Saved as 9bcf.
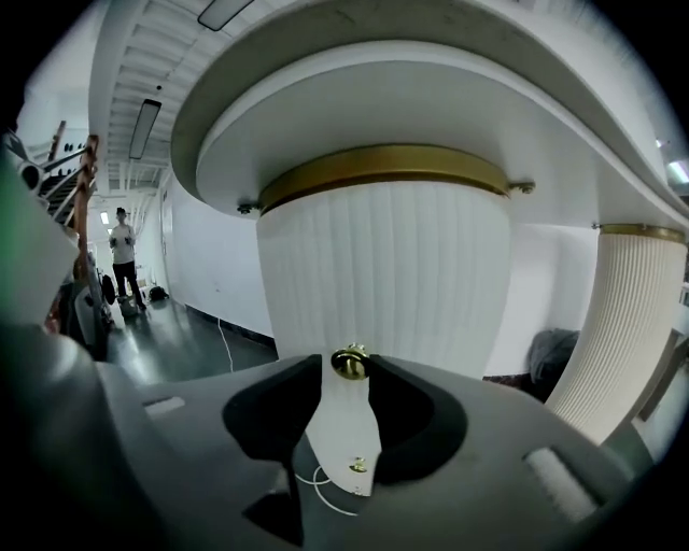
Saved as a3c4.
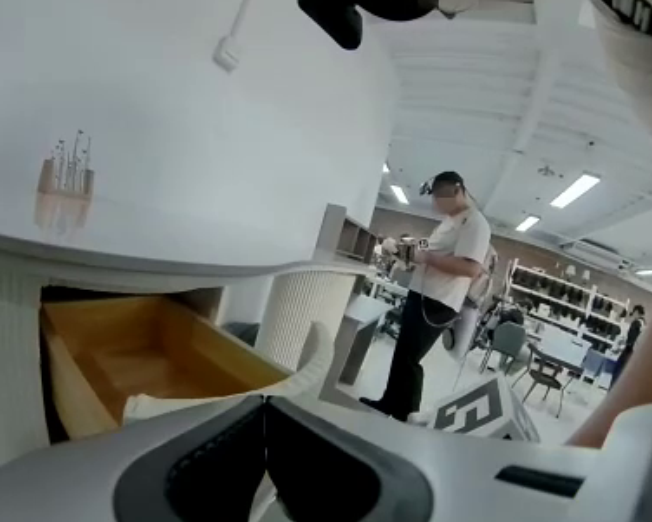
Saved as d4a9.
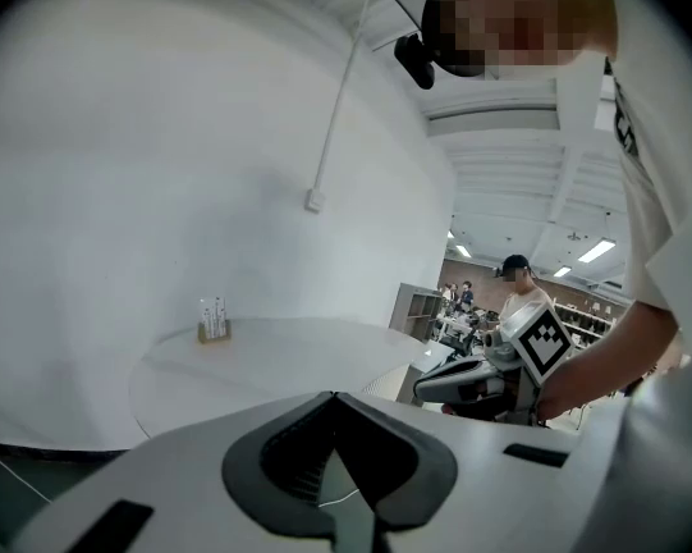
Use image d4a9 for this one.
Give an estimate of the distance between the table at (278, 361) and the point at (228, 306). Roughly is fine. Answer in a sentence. It comes to 34 centimeters.
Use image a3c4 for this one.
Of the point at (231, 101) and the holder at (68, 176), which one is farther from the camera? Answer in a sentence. The point at (231, 101) is deeper.
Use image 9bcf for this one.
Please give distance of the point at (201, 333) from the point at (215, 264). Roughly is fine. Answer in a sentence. That's roughly 68 centimeters.
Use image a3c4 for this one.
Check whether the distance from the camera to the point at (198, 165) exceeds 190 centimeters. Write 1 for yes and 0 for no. 0
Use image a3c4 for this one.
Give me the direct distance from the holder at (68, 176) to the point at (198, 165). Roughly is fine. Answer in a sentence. My estimate is 44 centimeters.
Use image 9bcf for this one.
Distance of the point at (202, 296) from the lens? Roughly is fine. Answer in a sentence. That's 133 centimeters.
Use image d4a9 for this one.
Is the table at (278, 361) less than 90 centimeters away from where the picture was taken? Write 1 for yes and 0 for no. 1
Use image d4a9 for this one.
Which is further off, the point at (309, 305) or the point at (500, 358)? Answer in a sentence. It would be the point at (309, 305).
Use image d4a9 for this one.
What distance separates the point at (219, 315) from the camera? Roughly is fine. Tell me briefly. Depth: 55 centimeters.
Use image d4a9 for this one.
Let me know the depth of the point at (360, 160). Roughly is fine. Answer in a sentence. That's 104 centimeters.
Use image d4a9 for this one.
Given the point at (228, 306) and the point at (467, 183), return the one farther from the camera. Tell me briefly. Farther: the point at (467, 183)
